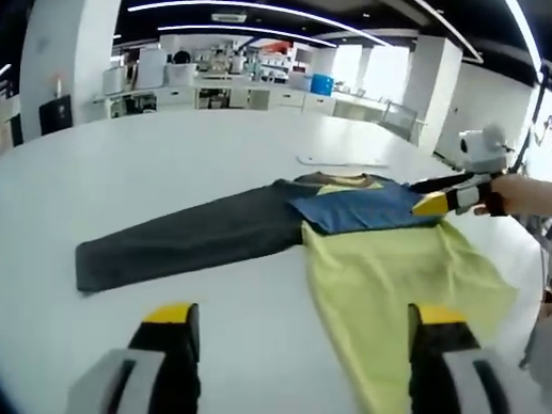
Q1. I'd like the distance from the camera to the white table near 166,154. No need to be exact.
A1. 49 centimetres

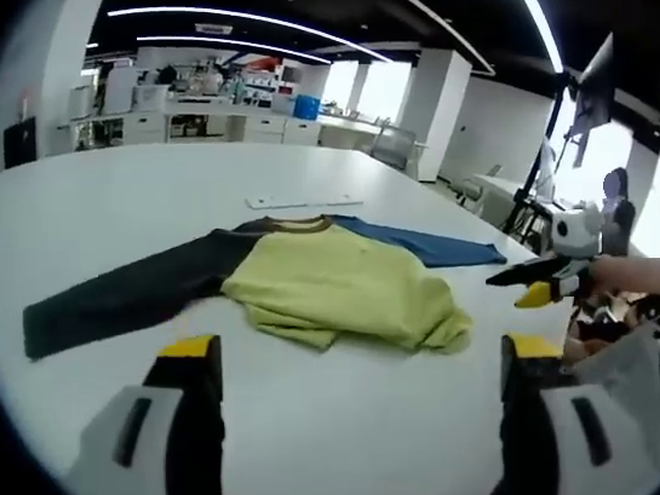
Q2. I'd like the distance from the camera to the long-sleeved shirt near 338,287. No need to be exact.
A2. 34 centimetres

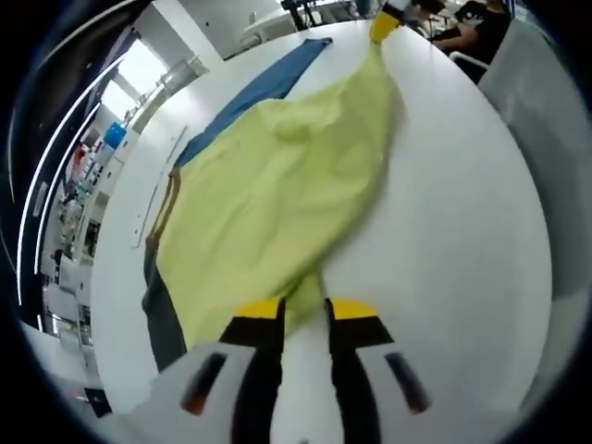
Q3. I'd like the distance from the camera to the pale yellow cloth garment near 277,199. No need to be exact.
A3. 17 centimetres

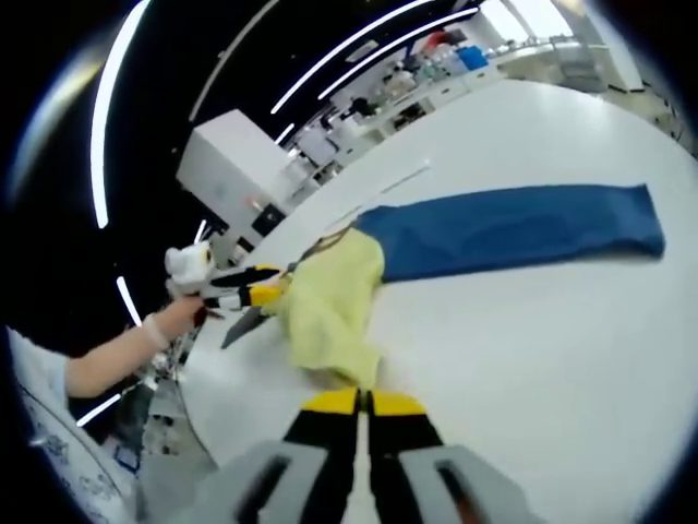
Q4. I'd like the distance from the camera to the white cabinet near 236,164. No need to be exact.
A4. 234 centimetres

